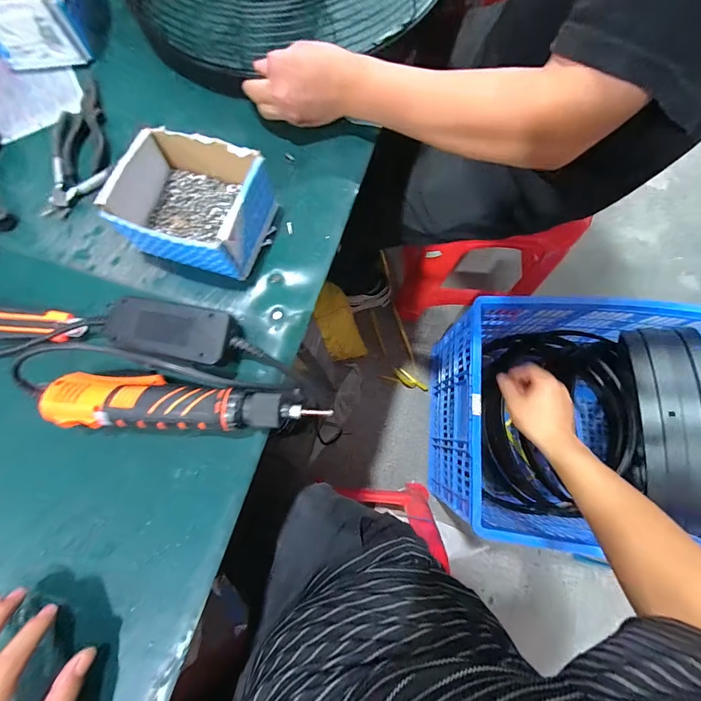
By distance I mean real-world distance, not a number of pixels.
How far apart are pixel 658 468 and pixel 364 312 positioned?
76.5cm

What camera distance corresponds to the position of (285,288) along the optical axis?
15.00 inches

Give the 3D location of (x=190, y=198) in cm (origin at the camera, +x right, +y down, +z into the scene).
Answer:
(-17.9, -17.0, 39.3)

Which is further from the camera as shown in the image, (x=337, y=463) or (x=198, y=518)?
(x=337, y=463)

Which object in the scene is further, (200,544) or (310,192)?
(310,192)

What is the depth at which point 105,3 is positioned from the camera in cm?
45.5

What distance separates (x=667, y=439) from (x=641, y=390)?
0.093m

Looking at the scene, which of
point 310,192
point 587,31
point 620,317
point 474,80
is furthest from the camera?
point 620,317

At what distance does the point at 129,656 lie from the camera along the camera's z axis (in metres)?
0.314

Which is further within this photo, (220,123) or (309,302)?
(220,123)

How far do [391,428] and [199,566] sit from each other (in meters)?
0.777

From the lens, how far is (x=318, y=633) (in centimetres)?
34.7

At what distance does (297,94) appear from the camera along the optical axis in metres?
0.376

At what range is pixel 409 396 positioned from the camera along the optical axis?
3.473 feet

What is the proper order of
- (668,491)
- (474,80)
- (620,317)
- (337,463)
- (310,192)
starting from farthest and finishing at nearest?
1. (337,463)
2. (620,317)
3. (668,491)
4. (310,192)
5. (474,80)

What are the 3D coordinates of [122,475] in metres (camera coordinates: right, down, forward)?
(-0.229, 0.126, 0.354)

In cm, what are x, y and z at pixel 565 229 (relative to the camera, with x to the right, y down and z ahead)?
(42.6, -23.9, 69.8)

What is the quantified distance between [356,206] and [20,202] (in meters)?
0.633

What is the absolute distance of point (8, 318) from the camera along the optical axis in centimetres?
36.8

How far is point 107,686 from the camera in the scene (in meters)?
0.310

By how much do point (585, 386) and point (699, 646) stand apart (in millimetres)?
971

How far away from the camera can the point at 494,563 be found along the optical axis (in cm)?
98.0

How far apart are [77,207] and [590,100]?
1.711 ft
